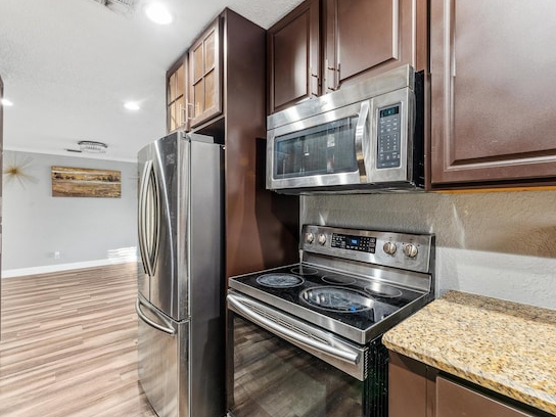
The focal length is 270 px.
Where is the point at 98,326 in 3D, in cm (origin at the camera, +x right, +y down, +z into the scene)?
(-194, 127, 290)

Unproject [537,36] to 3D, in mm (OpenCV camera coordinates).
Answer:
(739, -493, 806)

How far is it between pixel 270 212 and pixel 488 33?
127cm

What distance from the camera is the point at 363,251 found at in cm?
149

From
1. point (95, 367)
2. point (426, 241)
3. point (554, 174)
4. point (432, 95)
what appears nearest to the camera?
point (554, 174)

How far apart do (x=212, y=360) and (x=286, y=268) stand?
26.7 inches

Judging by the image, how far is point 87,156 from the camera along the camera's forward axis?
550cm

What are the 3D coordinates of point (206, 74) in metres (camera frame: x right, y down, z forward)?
(-0.44, -0.84, 1.68)

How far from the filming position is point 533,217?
42.6 inches

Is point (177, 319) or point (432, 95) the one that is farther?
point (177, 319)

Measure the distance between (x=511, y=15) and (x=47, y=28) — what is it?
2.32m

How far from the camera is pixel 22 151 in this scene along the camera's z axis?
485 centimetres

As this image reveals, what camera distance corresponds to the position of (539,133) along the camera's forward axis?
0.81 m

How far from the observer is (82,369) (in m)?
2.16

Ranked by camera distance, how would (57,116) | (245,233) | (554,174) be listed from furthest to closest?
1. (57,116)
2. (245,233)
3. (554,174)

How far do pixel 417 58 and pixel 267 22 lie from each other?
3.32 feet

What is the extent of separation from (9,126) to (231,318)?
4.36 meters

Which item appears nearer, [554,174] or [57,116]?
[554,174]

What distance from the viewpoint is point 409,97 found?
1.01m

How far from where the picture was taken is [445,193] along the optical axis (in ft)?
4.05

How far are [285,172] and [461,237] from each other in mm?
869

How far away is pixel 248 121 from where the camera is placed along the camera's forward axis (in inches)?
64.2

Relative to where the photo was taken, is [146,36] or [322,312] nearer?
[322,312]
